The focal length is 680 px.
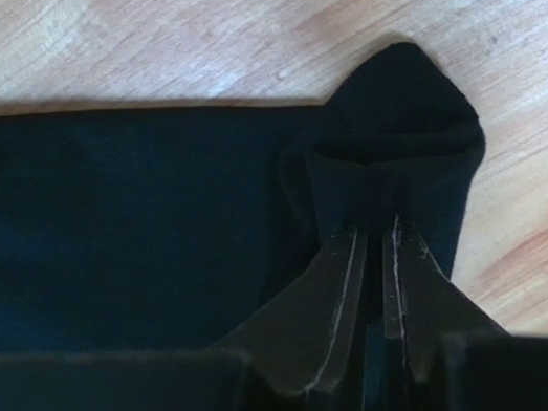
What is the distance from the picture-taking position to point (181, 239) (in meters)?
0.210

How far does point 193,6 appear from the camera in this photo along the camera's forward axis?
175mm

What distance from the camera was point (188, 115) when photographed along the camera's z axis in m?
0.189

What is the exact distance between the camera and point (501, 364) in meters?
0.033

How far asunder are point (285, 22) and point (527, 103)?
0.070 meters

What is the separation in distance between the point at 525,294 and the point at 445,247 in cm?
3.6

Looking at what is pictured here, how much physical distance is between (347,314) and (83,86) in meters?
0.123

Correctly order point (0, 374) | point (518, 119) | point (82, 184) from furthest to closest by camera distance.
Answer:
point (82, 184) → point (518, 119) → point (0, 374)

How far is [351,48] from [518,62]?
0.148 feet

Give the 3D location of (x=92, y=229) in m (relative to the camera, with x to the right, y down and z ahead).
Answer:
(-0.053, 0.007, 0.212)

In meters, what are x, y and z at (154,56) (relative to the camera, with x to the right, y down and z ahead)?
(-0.031, -0.040, 0.183)

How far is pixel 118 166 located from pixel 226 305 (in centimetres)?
5.6

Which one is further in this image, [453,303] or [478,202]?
[478,202]

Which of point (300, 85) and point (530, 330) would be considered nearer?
point (300, 85)

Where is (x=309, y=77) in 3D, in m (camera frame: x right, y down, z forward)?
(0.010, -0.035, 0.181)

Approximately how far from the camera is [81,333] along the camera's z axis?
23.2 centimetres

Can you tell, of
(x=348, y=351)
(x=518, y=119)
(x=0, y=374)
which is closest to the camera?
(x=0, y=374)

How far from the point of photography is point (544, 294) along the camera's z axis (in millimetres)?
210

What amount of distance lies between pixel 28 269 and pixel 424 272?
150 mm

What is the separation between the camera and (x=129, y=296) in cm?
22.3

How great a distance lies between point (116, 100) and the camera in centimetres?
19.1

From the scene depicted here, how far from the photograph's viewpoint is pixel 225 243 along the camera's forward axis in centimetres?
20.9
